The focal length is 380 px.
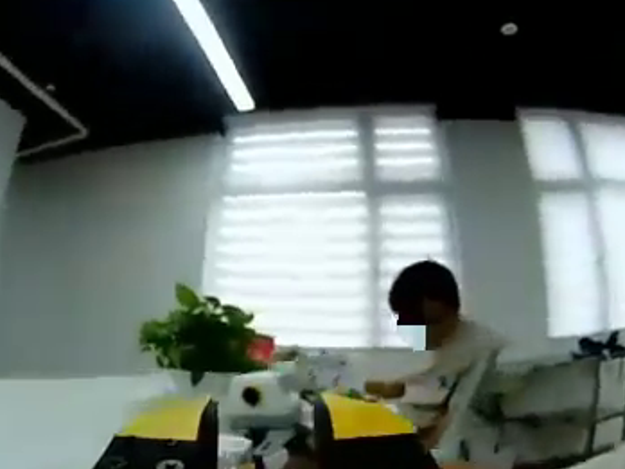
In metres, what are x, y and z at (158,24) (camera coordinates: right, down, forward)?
(-0.982, -1.410, 2.108)

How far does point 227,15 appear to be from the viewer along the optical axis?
216.8cm

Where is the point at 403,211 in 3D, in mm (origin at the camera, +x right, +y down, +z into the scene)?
(636, -159, 2610)

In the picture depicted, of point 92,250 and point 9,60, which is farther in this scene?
point 92,250

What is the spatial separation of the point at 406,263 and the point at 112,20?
2.58 m

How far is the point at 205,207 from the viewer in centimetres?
275.7

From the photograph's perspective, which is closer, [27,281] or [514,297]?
[514,297]

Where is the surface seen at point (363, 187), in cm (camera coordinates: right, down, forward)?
(36.9, -33.0, 269.9)

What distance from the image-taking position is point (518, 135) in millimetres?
2611

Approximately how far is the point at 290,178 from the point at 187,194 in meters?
0.80

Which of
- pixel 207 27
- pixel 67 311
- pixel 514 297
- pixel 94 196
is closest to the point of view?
pixel 207 27

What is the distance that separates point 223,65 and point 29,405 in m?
2.08

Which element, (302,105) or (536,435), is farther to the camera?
(302,105)

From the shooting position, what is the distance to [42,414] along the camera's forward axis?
2.042ft

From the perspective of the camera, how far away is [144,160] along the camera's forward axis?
2971 mm

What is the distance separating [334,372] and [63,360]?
97.34 inches

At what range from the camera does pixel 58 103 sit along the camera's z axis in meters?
2.42

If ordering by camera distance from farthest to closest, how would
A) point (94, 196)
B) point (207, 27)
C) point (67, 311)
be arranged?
point (94, 196), point (67, 311), point (207, 27)

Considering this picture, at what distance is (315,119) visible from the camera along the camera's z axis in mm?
2921

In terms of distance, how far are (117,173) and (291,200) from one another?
1.57 metres

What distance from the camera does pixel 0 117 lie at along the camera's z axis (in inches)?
86.21

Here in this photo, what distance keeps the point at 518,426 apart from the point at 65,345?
334.2 cm

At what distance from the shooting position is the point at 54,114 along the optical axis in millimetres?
2805
